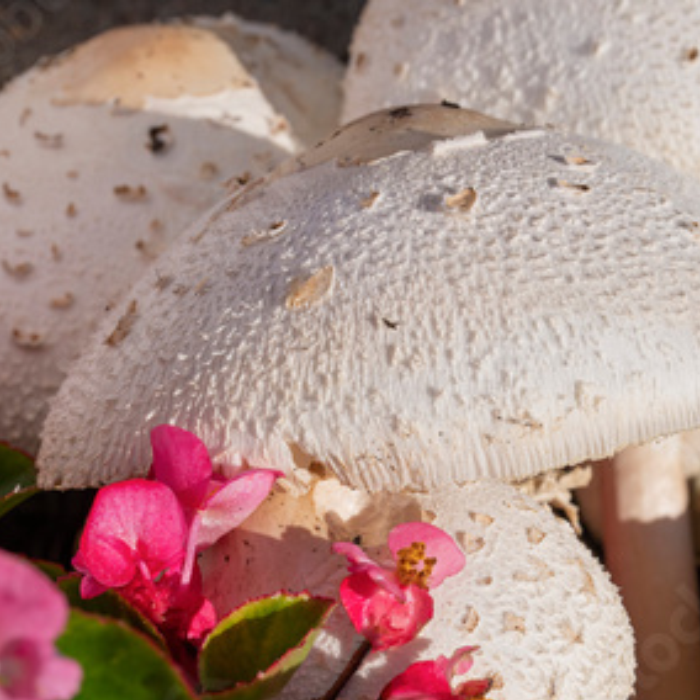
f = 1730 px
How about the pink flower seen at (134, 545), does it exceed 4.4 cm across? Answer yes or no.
no
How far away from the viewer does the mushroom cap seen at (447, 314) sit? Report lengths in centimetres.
Somewhere near 28 cm.
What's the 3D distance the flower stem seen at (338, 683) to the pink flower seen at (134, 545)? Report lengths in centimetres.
~4 cm
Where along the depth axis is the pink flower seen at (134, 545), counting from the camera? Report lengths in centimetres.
Approximately 27 cm.
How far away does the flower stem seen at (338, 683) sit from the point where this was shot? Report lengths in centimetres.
Its depth is about 28 cm.
